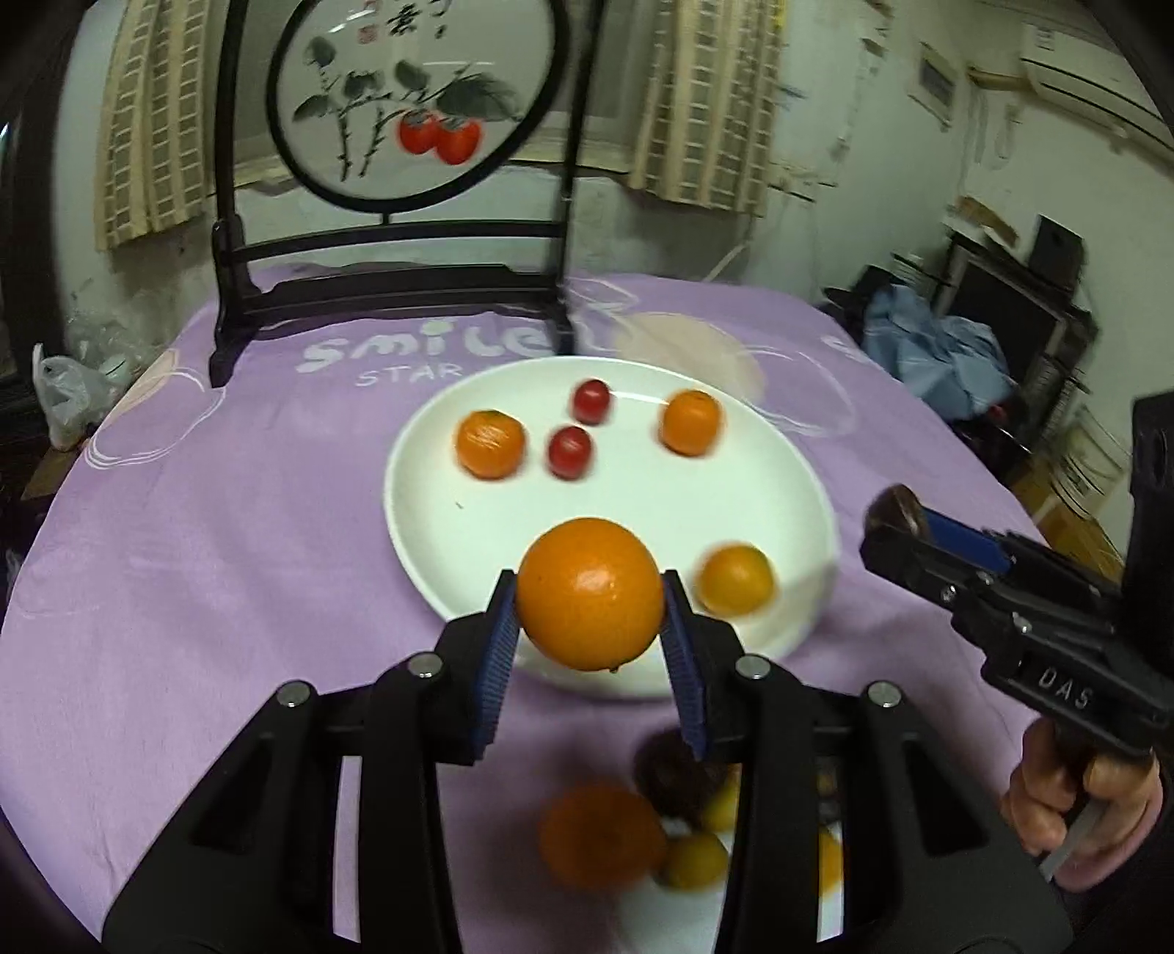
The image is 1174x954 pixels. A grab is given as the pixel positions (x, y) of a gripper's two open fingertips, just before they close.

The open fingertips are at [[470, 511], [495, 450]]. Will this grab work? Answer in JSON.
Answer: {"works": false, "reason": "finger_hits_object"}

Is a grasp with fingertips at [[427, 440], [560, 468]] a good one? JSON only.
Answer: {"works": false, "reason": "blocked"}

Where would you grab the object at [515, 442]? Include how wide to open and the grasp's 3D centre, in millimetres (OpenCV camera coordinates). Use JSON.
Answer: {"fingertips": [[428, 482], [550, 434]], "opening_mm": 84, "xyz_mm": [-56, -6, 263]}

